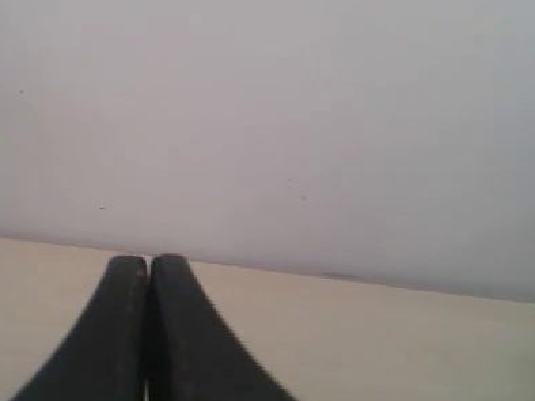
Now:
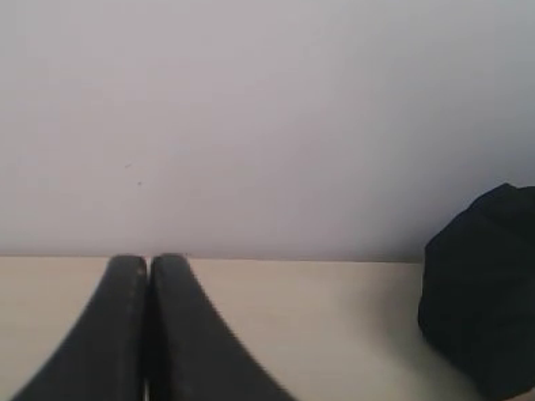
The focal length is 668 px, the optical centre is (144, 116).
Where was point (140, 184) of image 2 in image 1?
[304, 197]
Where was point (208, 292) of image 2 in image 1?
[372, 318]
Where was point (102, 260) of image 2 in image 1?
[259, 270]
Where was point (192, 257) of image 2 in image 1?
[354, 279]
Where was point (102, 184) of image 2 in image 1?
[264, 193]
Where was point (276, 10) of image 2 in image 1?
[470, 23]
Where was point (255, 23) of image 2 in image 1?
[446, 37]
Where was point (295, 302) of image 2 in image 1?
[471, 341]
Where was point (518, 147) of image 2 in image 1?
out of view
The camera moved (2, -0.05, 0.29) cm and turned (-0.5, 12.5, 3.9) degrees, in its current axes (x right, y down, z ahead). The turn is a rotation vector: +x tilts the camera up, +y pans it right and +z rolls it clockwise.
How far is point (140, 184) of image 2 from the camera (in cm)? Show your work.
In image 1: (304, 197)
Lens distortion: small
With the camera's turn undone = (304, 197) rotated by (0.5, -12.5, -3.9) degrees = (160, 183)
Disparity in x = 160 - 140 = 20 px
Pixels from centre = 160 - 144 = 16 px
Depth = (focal length · move right - pixels from centre · move ahead) / disparity = (668 · 2 - 16 · 0.29) / 20 = (1336 - 4.64) / 20 = 1331.36 / 20 = 66.6 cm
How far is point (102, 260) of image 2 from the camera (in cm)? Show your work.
In image 1: (259, 270)
Lens distortion: small
With the camera's turn undone = (259, 270) rotated by (0.5, -12.5, -3.9) degrees = (122, 258)
Disparity in x = 122 - 102 = 20 px
Pixels from centre = 122 - 144 = -22 px
Depth = (focal length · move right - pixels from centre · move ahead) / disparity = (668 · 2 - (-22) · 0.29) / 20 = (1336 - (-6.38)) / 20 = 1342.38 / 20 = 67.1 cm
